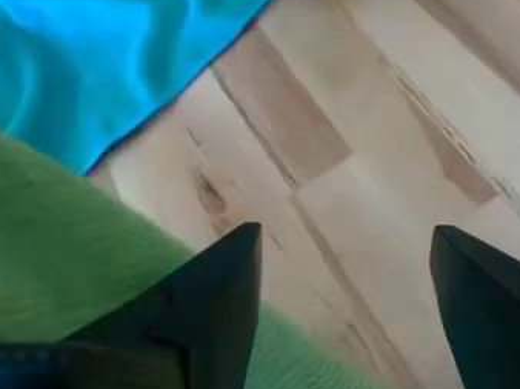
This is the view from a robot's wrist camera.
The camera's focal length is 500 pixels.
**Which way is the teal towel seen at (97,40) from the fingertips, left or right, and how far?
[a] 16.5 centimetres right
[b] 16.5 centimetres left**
b

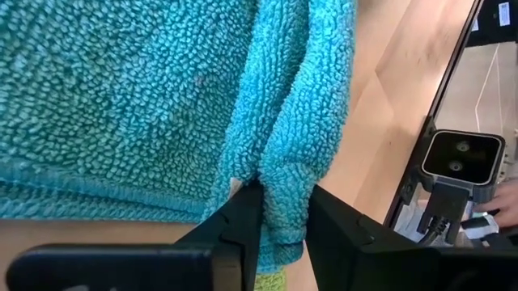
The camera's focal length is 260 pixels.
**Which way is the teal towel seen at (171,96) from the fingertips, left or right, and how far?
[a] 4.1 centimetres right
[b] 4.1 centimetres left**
b

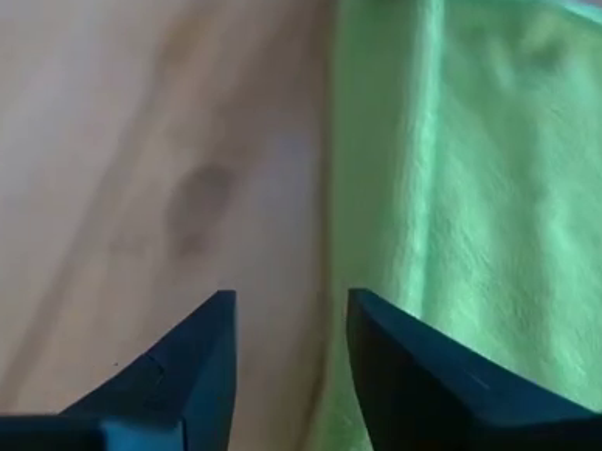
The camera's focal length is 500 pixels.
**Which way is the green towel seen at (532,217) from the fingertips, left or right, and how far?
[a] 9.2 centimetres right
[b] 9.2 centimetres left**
a

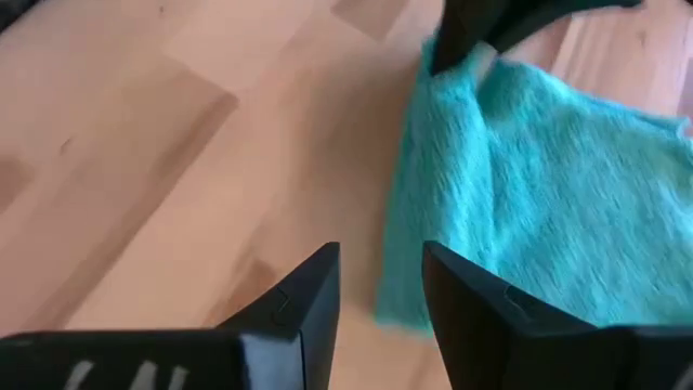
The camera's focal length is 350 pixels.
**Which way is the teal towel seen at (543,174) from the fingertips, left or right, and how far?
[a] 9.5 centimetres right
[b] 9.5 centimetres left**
a

